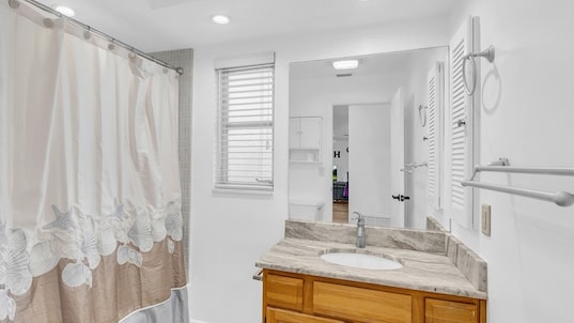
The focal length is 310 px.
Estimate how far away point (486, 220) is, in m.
1.252
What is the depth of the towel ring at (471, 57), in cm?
124.7
